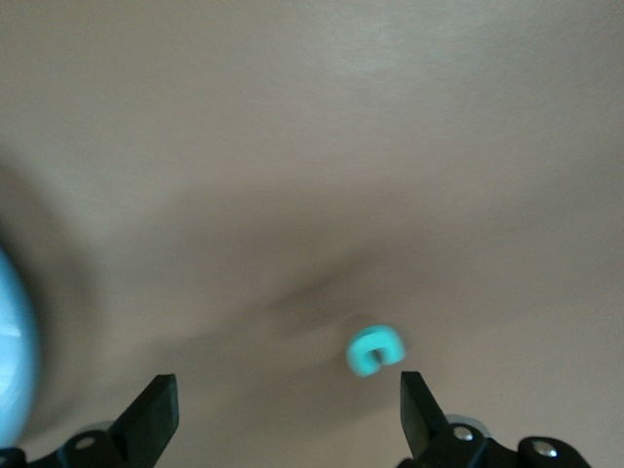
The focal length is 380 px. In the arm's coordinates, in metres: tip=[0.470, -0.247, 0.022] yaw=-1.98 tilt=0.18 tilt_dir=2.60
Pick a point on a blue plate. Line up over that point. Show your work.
Blue plate: pixel (18, 327)
Spot straight below the gripper: (296, 342)
Gap right in the picture ≈ -0.131 m
Gap up in the picture ≈ 0.018 m
Picture right, in the arm's axes = (cos(yaw), sin(yaw)) = (cos(-1.98), sin(-1.98)) = (-0.398, -0.917)
Picture up, in the arm's axes = (-sin(yaw), cos(yaw)) = (0.917, -0.398)
Move = gap right × picture right + gap up × picture up = -0.131 × (-0.398, -0.917) + 0.018 × (0.917, -0.398) = (0.069, 0.113) m
Target = tip + move = (0.470, -0.247) + (0.069, 0.113) = (0.539, -0.134) m
Distance to move = √(0.069² + 0.113²) = 0.132 m
Lined up before the move (within 0.02 m)? 0.132 ≥ 0.02, so no
